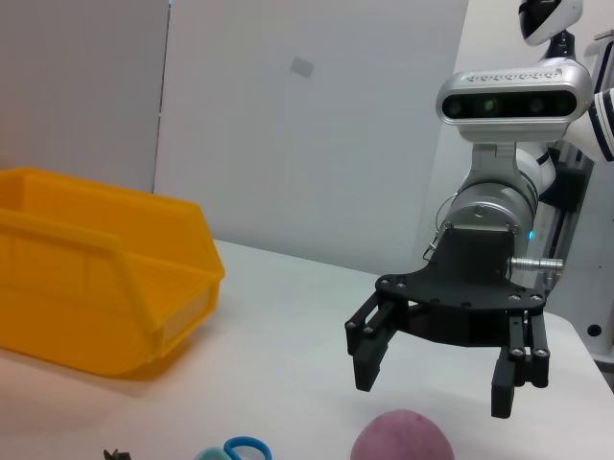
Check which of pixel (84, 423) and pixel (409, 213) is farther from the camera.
pixel (409, 213)
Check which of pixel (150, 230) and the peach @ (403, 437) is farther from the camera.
pixel (150, 230)
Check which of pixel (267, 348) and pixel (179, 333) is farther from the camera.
pixel (267, 348)
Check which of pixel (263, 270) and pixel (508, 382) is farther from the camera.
pixel (263, 270)
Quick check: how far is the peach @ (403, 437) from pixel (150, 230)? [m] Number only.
0.301
